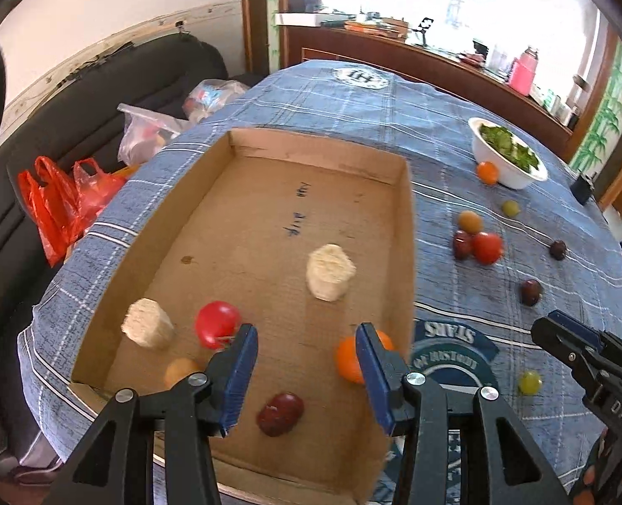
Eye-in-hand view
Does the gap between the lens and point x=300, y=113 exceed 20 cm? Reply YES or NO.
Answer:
YES
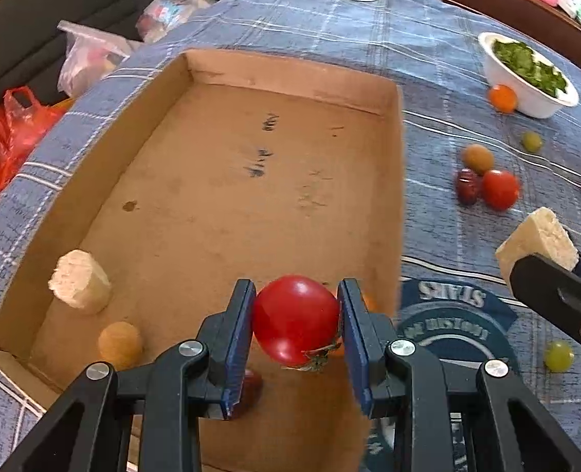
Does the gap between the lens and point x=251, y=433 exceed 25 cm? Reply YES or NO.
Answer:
NO
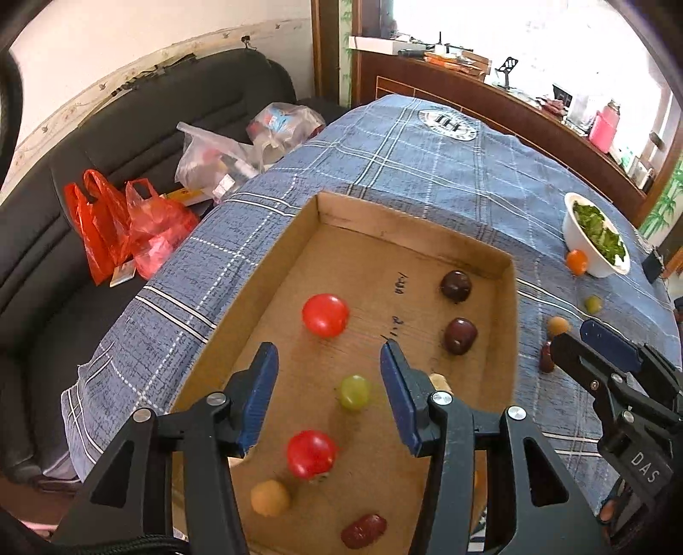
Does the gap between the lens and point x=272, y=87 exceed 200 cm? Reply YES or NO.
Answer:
NO
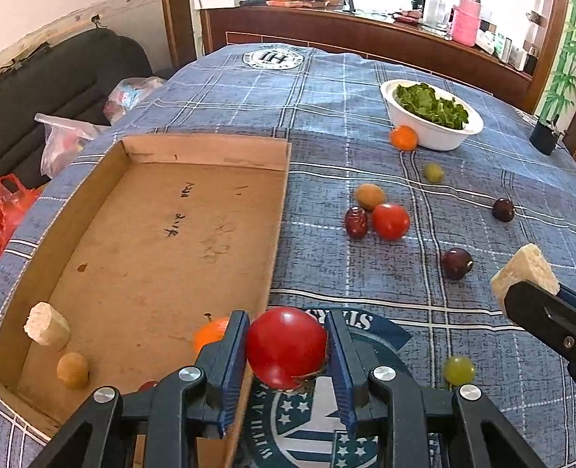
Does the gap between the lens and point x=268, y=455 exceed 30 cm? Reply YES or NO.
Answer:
NO
